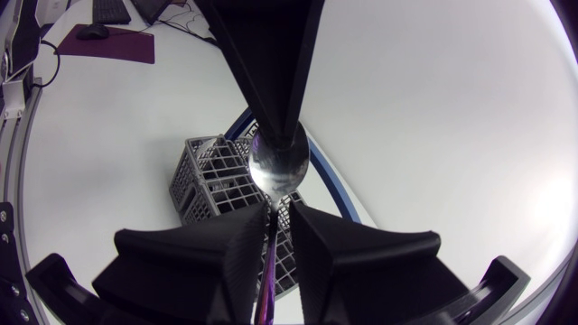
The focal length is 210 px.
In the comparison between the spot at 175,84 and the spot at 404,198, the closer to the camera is the spot at 175,84.
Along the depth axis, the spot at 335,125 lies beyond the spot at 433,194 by 0.22 metres.
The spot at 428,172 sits 0.56 metres from the camera.
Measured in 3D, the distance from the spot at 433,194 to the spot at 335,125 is 0.45 metres.
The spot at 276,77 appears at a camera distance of 0.13 metres.
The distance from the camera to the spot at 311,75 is 0.81 metres.
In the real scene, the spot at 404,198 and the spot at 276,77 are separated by 0.69 metres, point to point.
